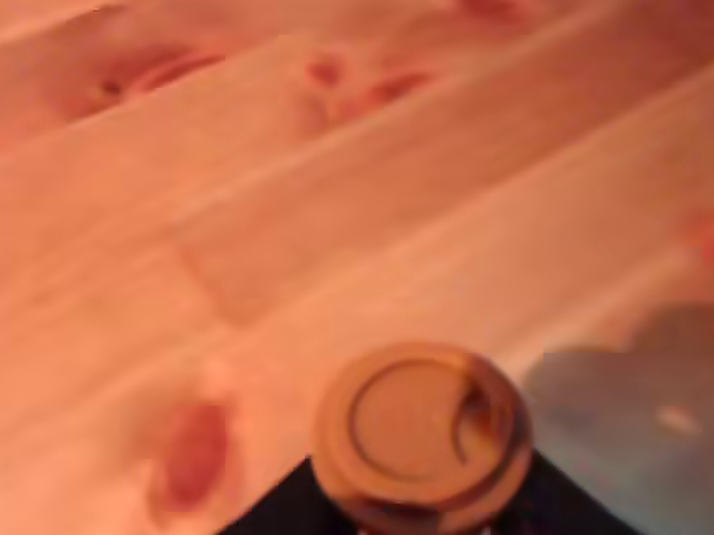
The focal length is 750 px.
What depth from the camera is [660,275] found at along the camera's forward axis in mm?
210

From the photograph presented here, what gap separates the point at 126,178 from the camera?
22.8cm

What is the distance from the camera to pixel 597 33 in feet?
0.864

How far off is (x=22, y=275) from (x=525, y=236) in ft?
0.464

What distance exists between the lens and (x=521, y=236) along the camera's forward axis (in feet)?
0.712

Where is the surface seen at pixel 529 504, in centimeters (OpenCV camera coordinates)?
(2.2, 3.0, 9.5)

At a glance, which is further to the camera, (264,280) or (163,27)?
(163,27)

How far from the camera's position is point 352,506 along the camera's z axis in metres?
0.096

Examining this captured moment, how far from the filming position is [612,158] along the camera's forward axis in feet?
0.763

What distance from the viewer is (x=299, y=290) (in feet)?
0.679

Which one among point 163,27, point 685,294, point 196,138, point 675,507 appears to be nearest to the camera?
point 675,507

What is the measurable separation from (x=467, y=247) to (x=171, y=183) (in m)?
0.090

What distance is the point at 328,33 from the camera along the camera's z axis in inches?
10.33

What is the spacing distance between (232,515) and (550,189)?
0.428ft

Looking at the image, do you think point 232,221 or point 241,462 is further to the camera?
point 232,221

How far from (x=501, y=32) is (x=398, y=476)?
8.11 inches

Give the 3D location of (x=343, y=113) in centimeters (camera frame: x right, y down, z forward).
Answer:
(-0.4, -5.0, 24.2)

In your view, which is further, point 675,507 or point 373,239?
point 373,239

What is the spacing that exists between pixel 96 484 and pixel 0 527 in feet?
0.072

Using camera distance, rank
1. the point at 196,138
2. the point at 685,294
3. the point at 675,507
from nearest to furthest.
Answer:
the point at 675,507 → the point at 685,294 → the point at 196,138

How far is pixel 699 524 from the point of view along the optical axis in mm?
173

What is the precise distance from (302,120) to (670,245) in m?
0.119

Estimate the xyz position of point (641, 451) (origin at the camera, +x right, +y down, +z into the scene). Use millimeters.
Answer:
(71, 46, 182)
